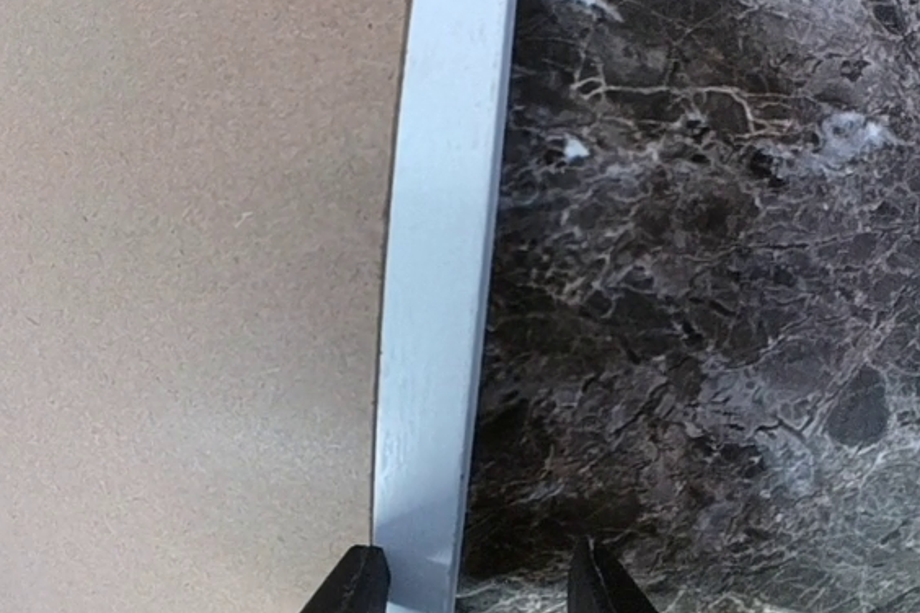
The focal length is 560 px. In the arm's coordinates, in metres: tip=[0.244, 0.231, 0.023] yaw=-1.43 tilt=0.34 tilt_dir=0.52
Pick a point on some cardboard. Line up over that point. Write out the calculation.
Cardboard: pixel (183, 57)
Spot straight below the gripper: (486, 530)
Gap right in the picture ≈ -0.063 m
Gap up in the picture ≈ 0.099 m
Picture right, in the arm's axes = (cos(yaw), sin(yaw)) = (cos(-1.43), sin(-1.43)) = (0.140, -0.990)
Picture up, in the arm's axes = (-sin(yaw), cos(yaw)) = (0.990, 0.140)
Move = gap right × picture right + gap up × picture up = -0.063 × (0.140, -0.990) + 0.099 × (0.990, 0.140) = (0.089, 0.076) m
Goal = tip + move = (0.244, 0.231) + (0.089, 0.076) = (0.333, 0.307) m
Length of the move = √(0.089² + 0.076²) = 0.117 m
Lined up to begin with (within 0.02 m)? 0.117 ≥ 0.02, so no
